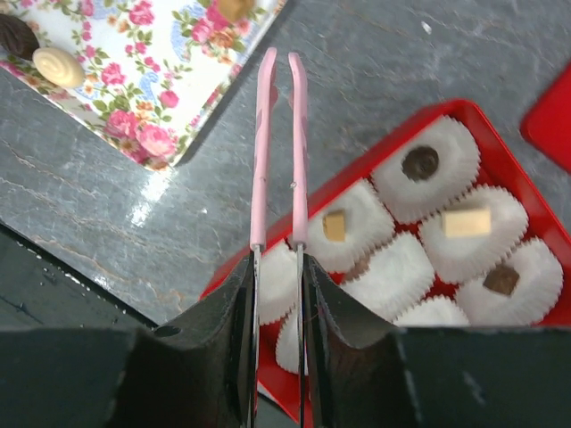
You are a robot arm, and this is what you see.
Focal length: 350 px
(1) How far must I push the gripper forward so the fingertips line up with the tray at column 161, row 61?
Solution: It's 19.5 cm.
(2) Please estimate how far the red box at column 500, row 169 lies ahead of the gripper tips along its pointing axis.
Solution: Something like 11.6 cm.
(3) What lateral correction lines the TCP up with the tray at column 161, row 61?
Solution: 9.5 cm left to line up with the tray at column 161, row 61.
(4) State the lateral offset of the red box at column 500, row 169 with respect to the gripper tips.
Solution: Looks like 16.9 cm right.
